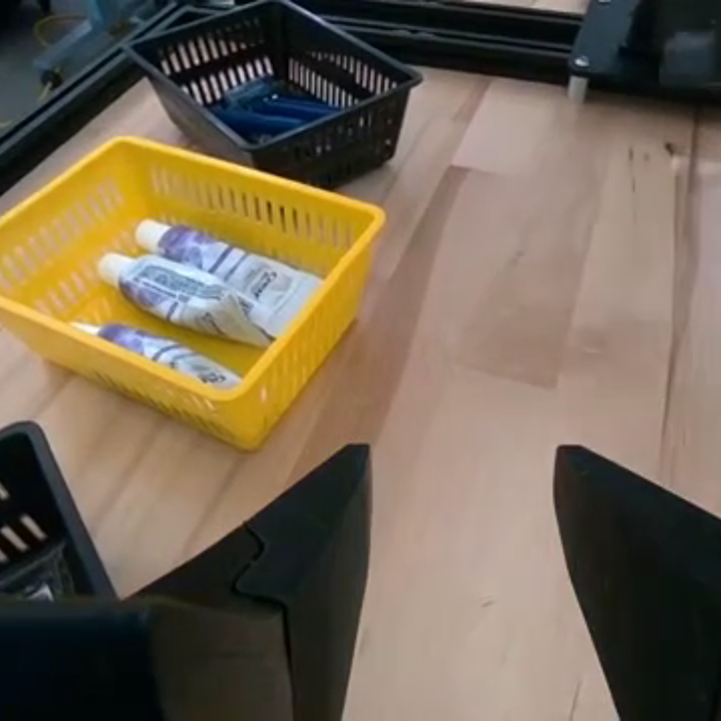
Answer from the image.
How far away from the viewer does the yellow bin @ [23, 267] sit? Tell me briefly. Somewhere near 28.3 cm.
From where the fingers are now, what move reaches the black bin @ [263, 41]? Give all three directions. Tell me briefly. Move the gripper 10.9 cm left, 11.3 cm up and 38.8 cm forward.
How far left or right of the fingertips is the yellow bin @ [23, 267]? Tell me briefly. My estimate is 18.0 cm left.
